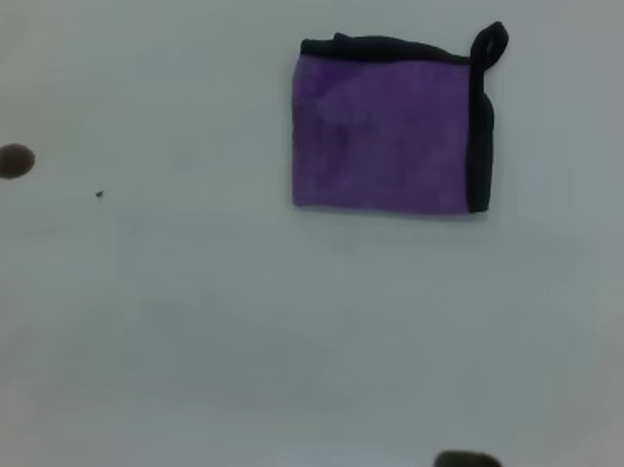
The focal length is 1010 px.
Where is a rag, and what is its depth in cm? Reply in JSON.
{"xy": [391, 137], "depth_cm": 58.6}
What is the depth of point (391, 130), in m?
0.588
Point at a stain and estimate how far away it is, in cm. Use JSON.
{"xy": [12, 160], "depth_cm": 60.5}
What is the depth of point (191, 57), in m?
0.638
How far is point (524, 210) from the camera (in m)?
0.559
